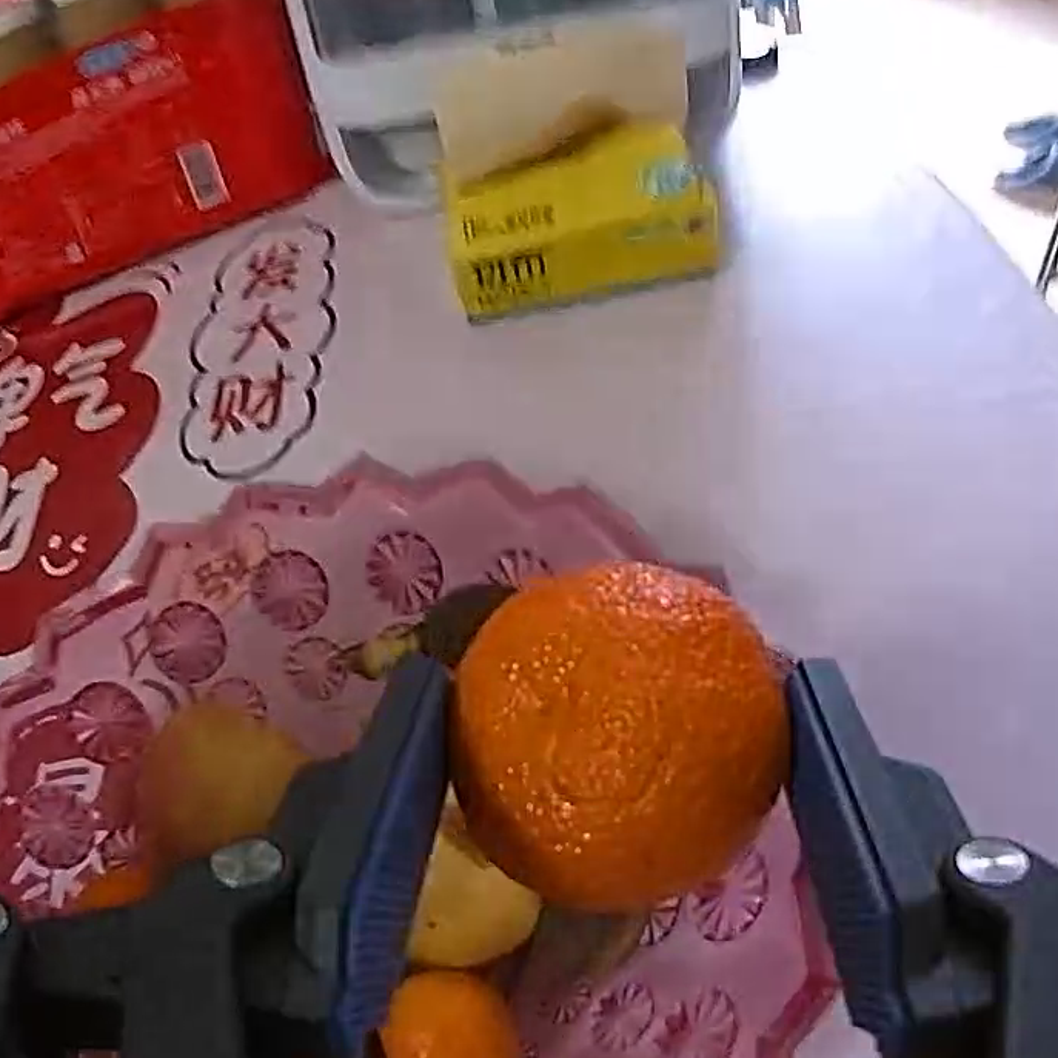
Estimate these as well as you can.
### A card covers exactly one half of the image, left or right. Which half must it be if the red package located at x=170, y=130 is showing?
Right

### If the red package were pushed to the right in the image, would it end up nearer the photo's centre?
Yes

